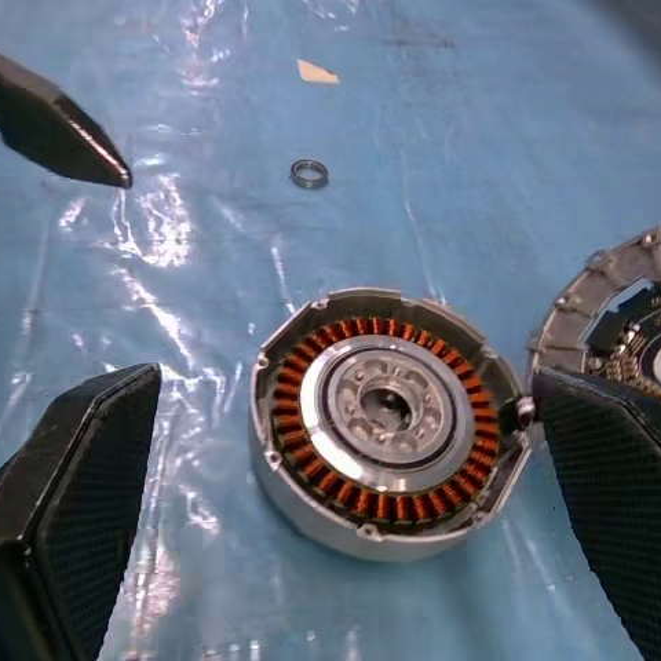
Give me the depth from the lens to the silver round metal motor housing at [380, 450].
16.2 centimetres.

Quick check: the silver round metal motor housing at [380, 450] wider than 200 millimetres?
No.

